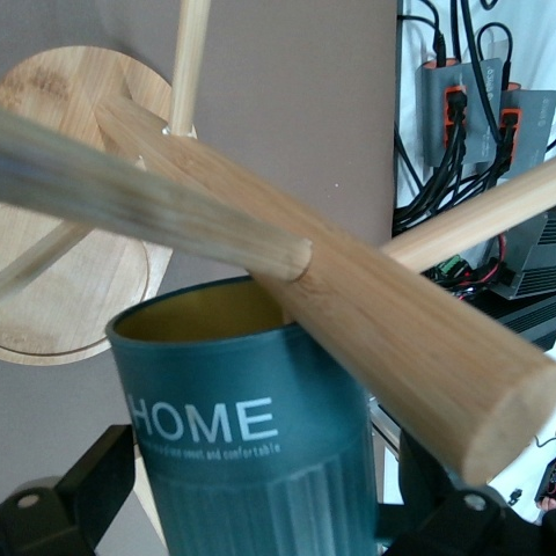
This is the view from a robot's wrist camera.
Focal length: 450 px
What distance is the cup seen at <251, 429> from the camera at? (in cm) A rough figure will do. Answer in JSON. -> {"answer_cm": 11}
The cup seen at <251, 429> relative to the end effector axis, up/down, as seen from the wrist camera? (in cm) A rough figure will do. Answer in JSON. Count down as positive. -> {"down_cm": -3}
